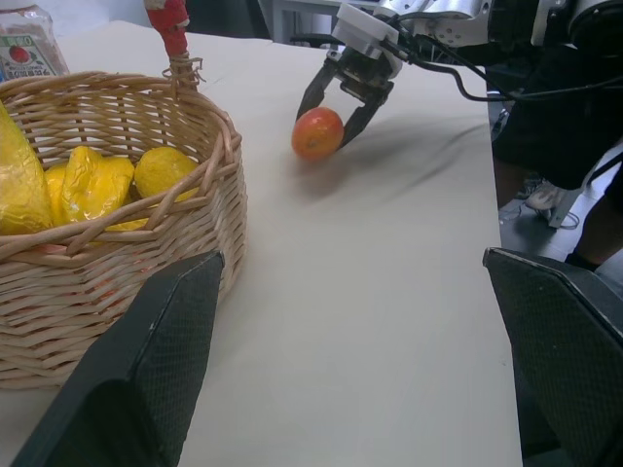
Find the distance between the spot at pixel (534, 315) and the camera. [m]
Roughly 0.080 m.

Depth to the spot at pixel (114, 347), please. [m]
About 0.060 m.

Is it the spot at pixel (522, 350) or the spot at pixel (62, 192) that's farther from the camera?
That's the spot at pixel (62, 192).

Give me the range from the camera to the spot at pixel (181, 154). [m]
About 0.285 m.

